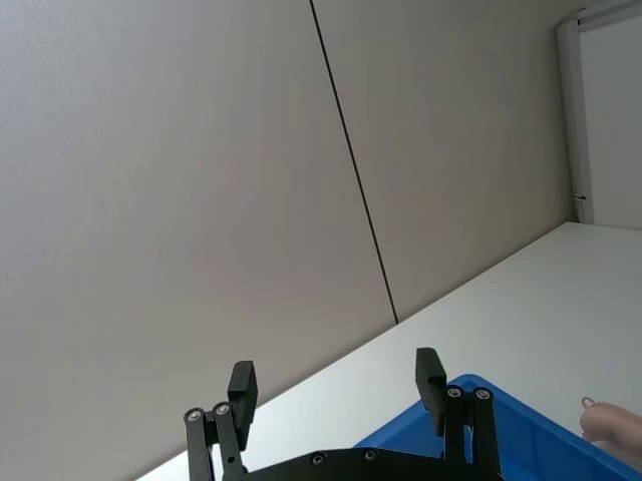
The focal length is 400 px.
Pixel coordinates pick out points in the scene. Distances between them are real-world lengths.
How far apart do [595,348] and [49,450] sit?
59.6 centimetres

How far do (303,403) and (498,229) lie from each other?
17.11 inches

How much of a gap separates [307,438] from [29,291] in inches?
12.68

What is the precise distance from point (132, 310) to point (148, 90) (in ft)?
0.77

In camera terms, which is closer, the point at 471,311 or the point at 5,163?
the point at 5,163

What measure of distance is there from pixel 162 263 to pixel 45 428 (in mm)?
203

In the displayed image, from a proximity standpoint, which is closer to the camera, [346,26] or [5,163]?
[5,163]

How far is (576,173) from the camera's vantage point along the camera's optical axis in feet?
2.33

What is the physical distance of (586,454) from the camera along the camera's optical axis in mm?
264

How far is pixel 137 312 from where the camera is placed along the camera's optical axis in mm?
434

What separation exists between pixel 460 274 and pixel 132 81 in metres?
0.54

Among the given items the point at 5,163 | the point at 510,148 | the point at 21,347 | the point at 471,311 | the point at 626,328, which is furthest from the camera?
the point at 510,148

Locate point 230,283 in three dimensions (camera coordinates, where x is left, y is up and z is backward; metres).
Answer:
(0.111, -0.059, -0.477)

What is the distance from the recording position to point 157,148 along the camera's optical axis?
16.57 inches

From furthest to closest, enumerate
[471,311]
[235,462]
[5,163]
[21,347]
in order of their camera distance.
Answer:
[471,311] → [21,347] → [5,163] → [235,462]

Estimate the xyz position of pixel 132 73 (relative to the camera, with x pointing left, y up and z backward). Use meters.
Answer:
(0.194, 0.165, -0.401)

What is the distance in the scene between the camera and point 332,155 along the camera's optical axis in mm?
516

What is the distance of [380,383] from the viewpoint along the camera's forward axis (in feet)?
1.57

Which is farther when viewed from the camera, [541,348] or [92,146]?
[541,348]

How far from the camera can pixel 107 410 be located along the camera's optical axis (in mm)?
430

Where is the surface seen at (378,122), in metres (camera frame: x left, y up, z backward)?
(-0.077, 0.153, -0.540)

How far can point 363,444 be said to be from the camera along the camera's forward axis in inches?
12.17

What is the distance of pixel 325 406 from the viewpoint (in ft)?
1.53
